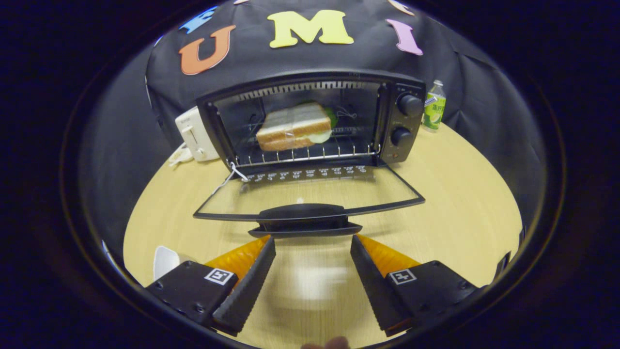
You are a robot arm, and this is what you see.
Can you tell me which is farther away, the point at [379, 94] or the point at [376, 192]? I think the point at [376, 192].
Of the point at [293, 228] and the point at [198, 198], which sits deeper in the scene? The point at [198, 198] is the more distant one.
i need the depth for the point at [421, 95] Roughly 15.2 centimetres from the viewpoint.
